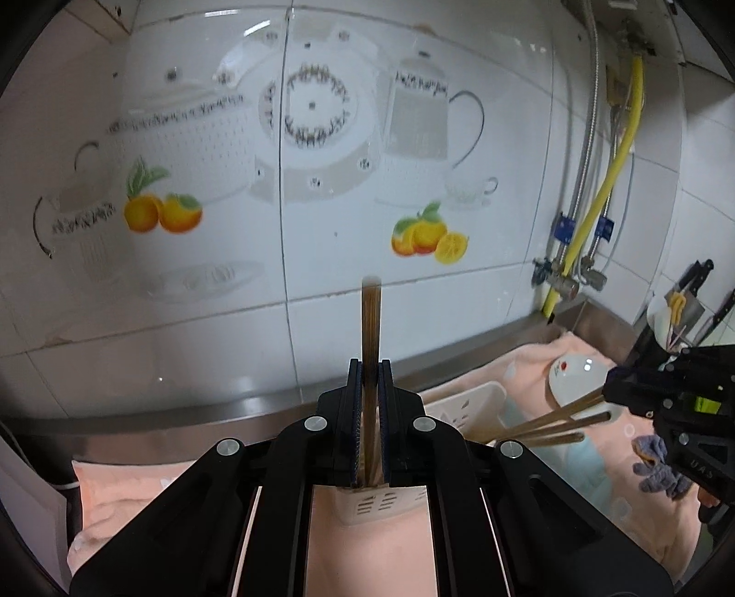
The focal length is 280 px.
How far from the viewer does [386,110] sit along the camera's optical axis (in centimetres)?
19.1

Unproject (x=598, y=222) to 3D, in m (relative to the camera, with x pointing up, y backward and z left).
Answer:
(0.134, -0.372, -0.410)

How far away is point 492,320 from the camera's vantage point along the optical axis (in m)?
0.40

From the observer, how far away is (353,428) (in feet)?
0.26

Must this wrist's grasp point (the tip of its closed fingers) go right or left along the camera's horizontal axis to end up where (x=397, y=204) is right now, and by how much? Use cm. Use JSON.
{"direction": "right", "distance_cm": 2.5}

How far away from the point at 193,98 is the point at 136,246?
0.12m

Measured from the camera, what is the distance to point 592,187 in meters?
0.36

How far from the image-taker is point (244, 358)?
25.0 cm

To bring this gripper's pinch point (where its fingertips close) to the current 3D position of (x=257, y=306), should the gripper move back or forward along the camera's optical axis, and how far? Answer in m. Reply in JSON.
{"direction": "forward", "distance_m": 0.101}

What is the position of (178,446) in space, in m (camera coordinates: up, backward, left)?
(-0.166, -0.230, 0.213)

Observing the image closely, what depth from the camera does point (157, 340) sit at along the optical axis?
0.20 m

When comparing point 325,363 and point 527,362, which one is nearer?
point 325,363

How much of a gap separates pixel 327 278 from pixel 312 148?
0.367 ft

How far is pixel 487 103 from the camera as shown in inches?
8.65

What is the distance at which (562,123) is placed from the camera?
272 millimetres

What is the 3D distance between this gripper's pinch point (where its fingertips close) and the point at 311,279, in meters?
0.13

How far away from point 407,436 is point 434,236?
0.23 metres

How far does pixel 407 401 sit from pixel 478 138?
0.860 ft

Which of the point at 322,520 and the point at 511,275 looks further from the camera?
the point at 511,275

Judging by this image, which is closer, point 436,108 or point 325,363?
point 436,108

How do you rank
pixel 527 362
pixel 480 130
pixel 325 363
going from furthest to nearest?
pixel 527 362 → pixel 325 363 → pixel 480 130

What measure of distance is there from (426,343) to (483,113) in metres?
0.28

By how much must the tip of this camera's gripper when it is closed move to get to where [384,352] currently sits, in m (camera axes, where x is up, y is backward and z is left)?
(-0.029, -0.196, -0.017)

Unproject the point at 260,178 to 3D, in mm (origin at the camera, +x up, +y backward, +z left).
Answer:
(86, -181, 79)

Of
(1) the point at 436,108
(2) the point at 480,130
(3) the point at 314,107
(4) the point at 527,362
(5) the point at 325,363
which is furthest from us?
(4) the point at 527,362

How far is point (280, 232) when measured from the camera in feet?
0.69

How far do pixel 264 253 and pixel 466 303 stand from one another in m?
0.25
